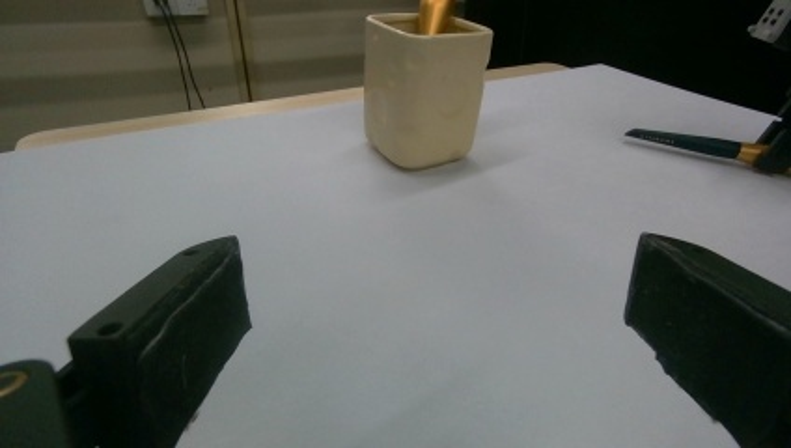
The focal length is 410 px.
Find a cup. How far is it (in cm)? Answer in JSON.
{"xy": [424, 70], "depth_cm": 28.9}
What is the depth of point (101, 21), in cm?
110.7
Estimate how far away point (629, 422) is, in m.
0.175
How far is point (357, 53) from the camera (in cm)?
160.4
